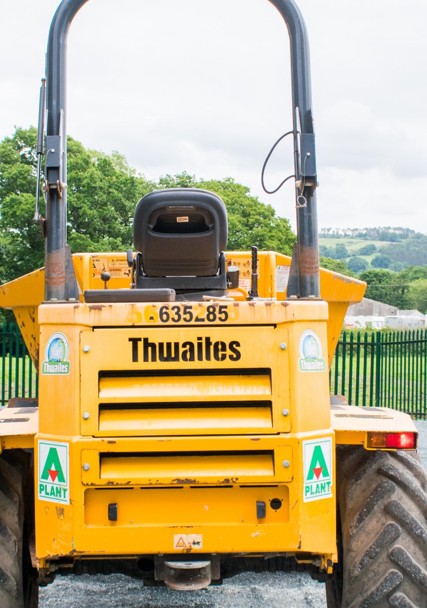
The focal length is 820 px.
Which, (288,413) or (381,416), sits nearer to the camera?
(288,413)

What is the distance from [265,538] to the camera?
12.0ft

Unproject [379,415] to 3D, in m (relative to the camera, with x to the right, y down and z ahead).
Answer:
(0.88, 0.59, 4.42)

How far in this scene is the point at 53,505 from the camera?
12.0ft

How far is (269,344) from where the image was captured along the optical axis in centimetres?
370

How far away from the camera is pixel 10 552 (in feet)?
13.2

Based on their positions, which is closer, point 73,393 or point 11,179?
point 73,393

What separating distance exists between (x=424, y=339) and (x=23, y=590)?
47.2 feet

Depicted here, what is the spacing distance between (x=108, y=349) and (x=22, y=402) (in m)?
2.59

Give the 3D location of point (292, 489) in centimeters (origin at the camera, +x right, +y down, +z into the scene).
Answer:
(35, 82, 365)

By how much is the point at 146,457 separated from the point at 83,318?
0.68m

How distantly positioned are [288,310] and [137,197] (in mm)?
38391

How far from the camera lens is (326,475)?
3741 mm

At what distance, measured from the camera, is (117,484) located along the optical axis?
360 cm

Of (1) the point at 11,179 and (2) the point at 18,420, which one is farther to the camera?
(1) the point at 11,179

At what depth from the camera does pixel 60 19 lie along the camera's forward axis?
4.07 m

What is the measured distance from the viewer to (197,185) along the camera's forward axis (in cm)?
4809

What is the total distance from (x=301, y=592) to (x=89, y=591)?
56.9 inches

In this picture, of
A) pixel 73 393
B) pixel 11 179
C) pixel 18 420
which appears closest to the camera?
pixel 73 393

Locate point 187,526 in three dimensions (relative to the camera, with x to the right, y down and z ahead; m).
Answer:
(-0.12, 0.98, 3.63)

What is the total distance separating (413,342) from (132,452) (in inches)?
576

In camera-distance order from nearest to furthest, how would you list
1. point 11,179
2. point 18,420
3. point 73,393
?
point 73,393
point 18,420
point 11,179

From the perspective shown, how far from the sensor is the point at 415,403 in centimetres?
1764
